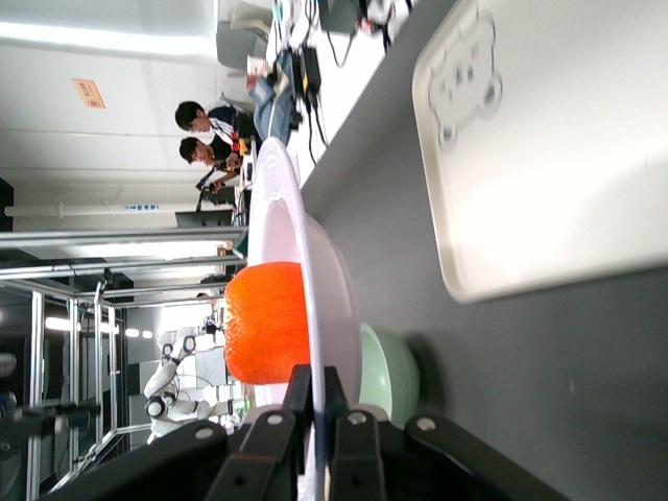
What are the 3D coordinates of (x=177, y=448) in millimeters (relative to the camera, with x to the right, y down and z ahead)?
(-41, 51, 103)

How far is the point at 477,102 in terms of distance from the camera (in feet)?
1.211

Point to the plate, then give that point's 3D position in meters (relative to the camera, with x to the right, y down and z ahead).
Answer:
[312,281], at (-0.009, 0.010, 0.141)

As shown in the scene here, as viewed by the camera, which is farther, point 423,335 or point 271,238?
point 423,335

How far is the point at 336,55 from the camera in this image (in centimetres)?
77.9

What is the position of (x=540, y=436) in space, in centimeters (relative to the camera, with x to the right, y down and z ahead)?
(16.1, 14.7, 31.9)

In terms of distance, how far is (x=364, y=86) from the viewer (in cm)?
65.5

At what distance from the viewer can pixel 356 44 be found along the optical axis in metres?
0.683

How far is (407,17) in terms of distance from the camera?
495 millimetres

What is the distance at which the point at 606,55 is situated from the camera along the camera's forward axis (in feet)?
0.817

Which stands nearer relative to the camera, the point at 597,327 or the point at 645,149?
the point at 645,149

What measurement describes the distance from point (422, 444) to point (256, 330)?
0.110 metres

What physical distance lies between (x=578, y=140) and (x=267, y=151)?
8.29 inches

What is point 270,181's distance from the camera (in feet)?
0.731

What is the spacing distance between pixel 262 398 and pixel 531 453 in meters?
0.227

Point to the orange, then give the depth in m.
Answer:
(265, 321), 0.195 m

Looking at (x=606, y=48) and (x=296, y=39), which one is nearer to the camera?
(x=606, y=48)

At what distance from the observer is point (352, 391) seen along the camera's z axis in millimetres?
156

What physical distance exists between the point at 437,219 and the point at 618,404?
0.228 meters
